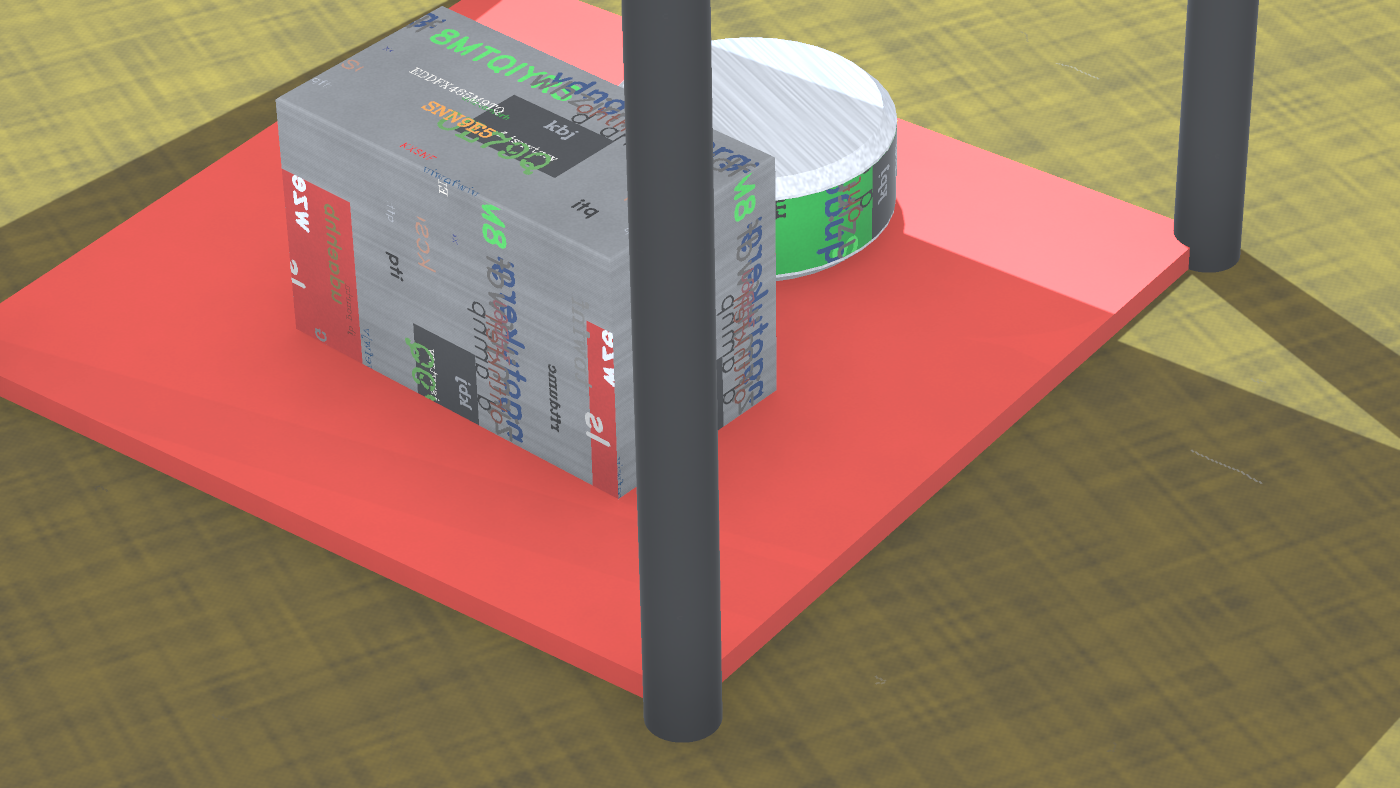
the box at (502, 239) camera depth - 106.0 cm
point (1012, 284) camera depth - 115.8 cm
point (445, 187) camera depth - 106.6 cm
